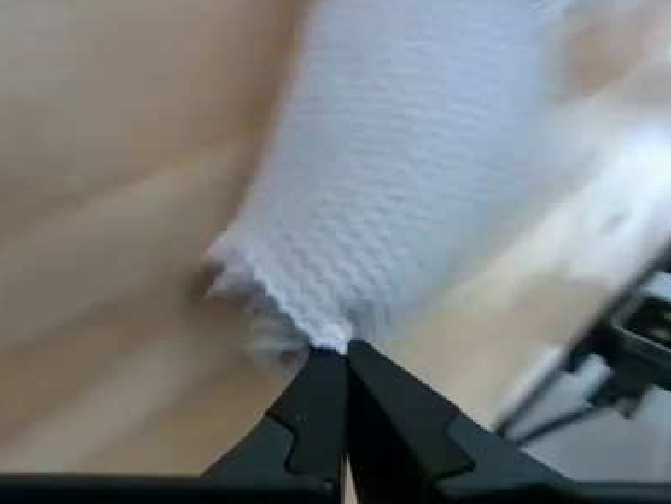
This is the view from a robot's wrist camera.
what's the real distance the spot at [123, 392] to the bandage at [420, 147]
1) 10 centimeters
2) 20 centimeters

1)

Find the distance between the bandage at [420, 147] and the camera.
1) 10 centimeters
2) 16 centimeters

2)

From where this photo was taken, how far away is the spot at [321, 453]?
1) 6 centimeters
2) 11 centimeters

1)

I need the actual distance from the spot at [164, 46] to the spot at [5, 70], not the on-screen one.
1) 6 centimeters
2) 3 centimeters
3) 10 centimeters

2)

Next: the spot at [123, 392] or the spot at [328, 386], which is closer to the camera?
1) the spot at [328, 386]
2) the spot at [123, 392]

1)

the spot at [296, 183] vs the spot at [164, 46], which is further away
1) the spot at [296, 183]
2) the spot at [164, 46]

1)

